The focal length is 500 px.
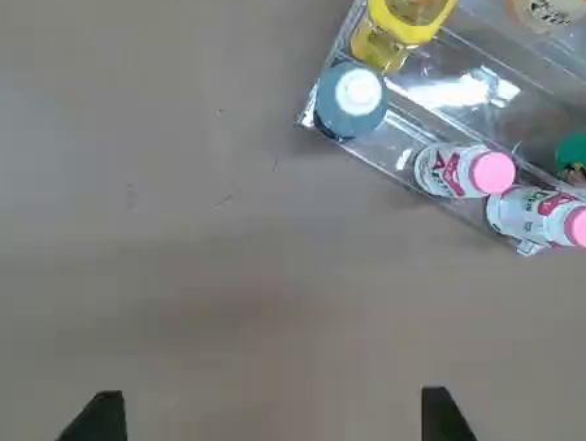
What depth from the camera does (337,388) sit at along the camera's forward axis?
2.266 ft

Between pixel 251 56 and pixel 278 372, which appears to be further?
pixel 278 372

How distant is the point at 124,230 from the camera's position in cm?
67.0

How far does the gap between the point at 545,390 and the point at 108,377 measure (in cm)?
60.1

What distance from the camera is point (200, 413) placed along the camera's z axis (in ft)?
2.29

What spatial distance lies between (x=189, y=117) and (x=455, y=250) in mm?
391

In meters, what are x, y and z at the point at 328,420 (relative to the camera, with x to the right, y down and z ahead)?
(0.049, 0.277, 0.696)

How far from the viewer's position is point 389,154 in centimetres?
64.8

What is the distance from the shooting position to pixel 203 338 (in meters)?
0.69

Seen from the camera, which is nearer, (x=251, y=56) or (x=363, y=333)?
(x=251, y=56)

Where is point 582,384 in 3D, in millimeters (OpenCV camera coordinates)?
(401, 227, 684)

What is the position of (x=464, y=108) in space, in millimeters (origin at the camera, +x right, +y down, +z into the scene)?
(201, -131, 582)

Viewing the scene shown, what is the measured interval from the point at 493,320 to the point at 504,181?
0.954ft

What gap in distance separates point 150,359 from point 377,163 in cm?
40.4

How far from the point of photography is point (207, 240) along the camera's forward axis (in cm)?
66.9

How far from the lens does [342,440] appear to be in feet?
2.29

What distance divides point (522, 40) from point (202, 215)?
1.390ft

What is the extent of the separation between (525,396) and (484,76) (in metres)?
0.44

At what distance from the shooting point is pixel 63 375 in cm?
69.4

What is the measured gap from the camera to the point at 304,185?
659 mm
